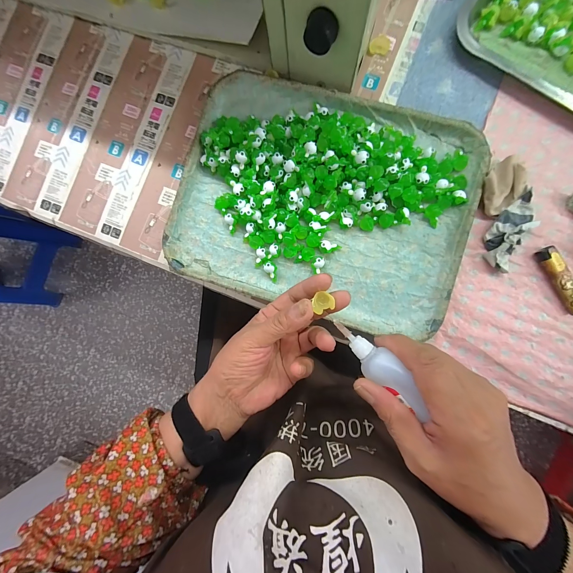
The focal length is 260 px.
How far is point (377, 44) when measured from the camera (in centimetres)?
33.3

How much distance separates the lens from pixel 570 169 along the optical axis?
30.9 centimetres

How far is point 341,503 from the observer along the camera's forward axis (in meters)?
0.209

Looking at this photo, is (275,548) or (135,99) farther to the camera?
(135,99)

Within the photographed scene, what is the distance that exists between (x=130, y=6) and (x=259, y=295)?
16.98 inches

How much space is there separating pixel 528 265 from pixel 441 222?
0.112m

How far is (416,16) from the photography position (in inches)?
13.04

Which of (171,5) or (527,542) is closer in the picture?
(527,542)

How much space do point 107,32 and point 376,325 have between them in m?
0.542

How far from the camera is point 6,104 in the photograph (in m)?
0.381

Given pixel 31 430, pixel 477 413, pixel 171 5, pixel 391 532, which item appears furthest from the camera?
pixel 31 430

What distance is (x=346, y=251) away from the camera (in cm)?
32.1

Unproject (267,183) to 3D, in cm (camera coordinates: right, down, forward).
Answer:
(-2.2, -11.9, 30.4)

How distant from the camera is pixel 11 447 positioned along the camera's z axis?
1.208m

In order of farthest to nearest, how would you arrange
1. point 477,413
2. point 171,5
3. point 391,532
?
1. point 171,5
2. point 391,532
3. point 477,413

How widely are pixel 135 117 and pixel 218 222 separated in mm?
194

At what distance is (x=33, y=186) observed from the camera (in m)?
0.366

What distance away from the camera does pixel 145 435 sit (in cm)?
24.1

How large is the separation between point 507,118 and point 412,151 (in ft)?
0.418

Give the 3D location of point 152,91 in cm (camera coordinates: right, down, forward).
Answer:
(-18.4, -26.6, 35.8)

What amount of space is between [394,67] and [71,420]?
5.334ft

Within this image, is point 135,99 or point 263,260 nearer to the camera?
point 263,260

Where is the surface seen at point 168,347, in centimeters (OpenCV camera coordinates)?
(-50.7, 26.3, 112.3)
